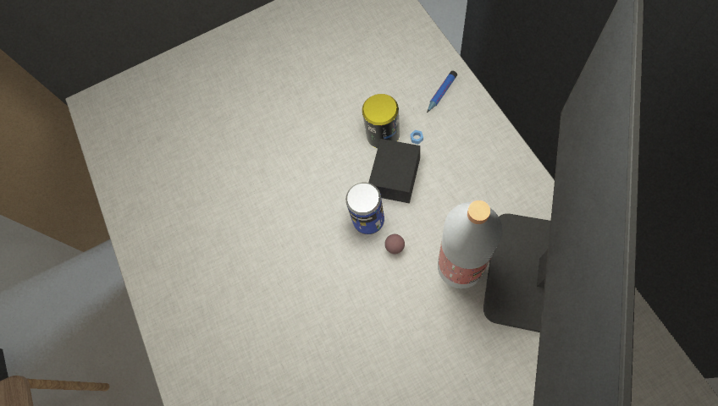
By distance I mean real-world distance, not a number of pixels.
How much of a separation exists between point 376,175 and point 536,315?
15.83 inches

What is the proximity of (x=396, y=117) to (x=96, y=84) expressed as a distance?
77.5 centimetres

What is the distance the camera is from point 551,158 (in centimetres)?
167.1

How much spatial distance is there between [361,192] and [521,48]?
890 millimetres

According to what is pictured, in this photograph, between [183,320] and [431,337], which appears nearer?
[431,337]

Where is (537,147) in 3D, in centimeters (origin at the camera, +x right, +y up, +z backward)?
(61.8, 19.2, -172.8)

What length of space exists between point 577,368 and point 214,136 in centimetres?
88.7

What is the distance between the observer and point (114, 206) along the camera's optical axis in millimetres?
1106

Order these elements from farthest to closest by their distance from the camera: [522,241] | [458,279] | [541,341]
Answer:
[522,241]
[458,279]
[541,341]

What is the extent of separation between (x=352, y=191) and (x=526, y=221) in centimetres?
35.3

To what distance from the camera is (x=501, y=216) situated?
1.00 m

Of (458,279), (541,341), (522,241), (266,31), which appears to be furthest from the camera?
(266,31)

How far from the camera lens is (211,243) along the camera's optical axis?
105.0 cm

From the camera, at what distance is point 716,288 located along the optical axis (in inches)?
47.89

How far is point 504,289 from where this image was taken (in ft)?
3.09

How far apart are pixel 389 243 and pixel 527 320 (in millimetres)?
293

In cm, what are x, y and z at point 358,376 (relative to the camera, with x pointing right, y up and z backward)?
(-0.1, -32.2, -92.1)

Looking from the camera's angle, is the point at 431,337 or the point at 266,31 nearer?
the point at 431,337

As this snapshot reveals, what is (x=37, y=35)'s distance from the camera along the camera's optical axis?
106.5 centimetres

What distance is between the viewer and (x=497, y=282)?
948 millimetres

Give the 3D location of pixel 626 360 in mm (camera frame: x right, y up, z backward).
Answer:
(242, -143, -451)

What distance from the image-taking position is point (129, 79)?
1.23 meters
